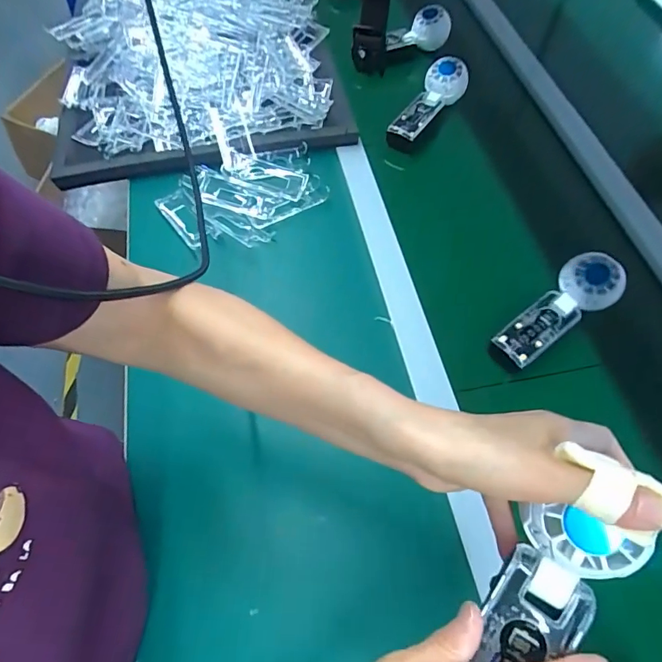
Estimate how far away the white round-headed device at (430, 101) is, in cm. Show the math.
Edge pixels: (461, 59), (405, 140)
Physical size: about 14.4 cm
Apparent size = sqrt((461 - 405)^2 + (140 - 59)^2) = 98 px
Focal length: about 450 px
Distance = focal length * physical size / apparent size = 450 * 14.4 / 98 = 66.1 cm
